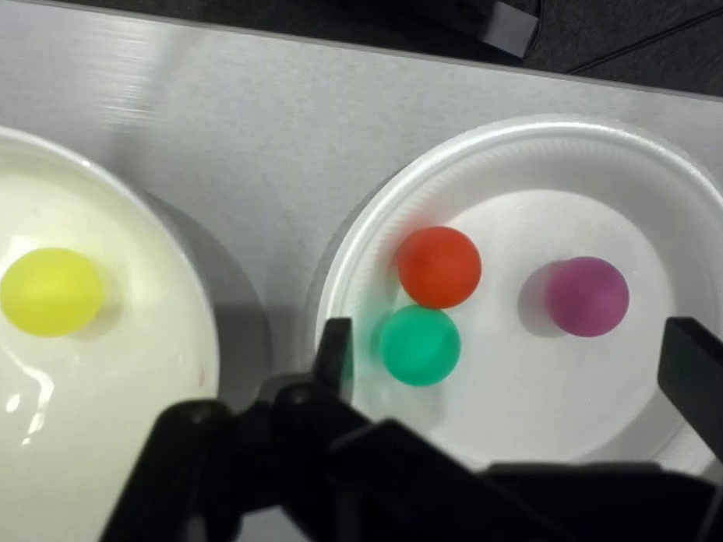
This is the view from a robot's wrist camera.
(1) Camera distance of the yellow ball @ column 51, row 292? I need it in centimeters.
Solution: 25.2 centimeters.
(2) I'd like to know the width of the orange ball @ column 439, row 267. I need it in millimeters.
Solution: 42 millimeters.
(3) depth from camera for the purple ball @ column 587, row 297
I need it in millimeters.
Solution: 277 millimeters.
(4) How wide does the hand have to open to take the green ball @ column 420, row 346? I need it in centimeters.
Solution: 4.3 centimeters.
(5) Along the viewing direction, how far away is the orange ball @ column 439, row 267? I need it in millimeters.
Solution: 273 millimeters.
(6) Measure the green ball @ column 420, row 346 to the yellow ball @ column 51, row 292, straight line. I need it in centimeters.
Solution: 16.8 centimeters.
